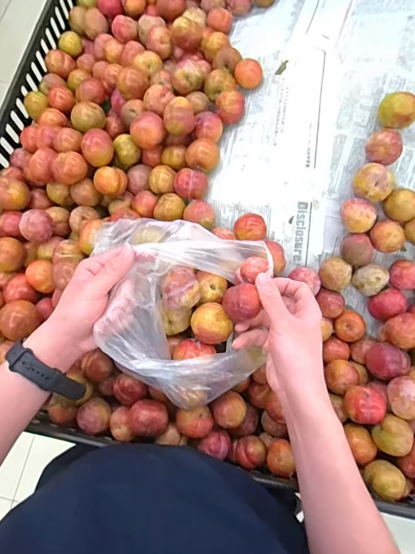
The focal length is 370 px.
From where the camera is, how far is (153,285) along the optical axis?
392 mm

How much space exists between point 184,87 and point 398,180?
1.070 feet

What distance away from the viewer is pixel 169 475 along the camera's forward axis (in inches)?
14.31

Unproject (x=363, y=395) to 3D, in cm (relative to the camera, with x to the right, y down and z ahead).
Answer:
(18.6, 14.1, 44.6)

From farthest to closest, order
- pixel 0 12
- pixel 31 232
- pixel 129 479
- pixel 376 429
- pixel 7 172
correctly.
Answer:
pixel 0 12 > pixel 7 172 > pixel 31 232 > pixel 376 429 > pixel 129 479

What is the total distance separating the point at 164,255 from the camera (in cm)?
40.3

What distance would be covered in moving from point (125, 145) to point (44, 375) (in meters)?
0.324

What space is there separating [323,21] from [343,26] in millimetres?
38

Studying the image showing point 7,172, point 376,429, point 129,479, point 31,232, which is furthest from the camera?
point 7,172

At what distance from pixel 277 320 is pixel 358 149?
27.9cm

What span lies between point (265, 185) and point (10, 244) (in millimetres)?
359

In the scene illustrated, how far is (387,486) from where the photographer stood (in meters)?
0.423

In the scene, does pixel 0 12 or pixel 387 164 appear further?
pixel 0 12

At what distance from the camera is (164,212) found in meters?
0.501

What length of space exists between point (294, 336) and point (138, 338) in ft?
0.529

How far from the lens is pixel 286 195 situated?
0.513 metres

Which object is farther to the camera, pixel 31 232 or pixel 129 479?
pixel 31 232

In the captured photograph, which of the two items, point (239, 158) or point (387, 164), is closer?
point (387, 164)

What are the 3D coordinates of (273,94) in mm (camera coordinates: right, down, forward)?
(94, -262, 533)

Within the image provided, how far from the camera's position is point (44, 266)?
1.642 ft

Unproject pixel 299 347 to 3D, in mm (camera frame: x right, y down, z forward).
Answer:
(88, 67, 357)

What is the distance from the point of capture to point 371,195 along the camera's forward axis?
0.468m

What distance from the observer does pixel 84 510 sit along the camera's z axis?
30.7 centimetres
